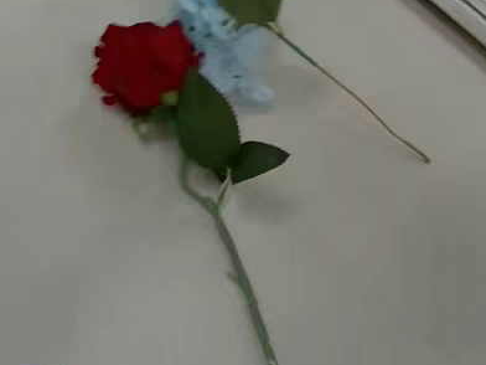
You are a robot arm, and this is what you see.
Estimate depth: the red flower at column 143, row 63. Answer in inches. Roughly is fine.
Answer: The camera is 13 inches from the red flower at column 143, row 63.
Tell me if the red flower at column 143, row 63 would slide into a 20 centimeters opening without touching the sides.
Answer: yep
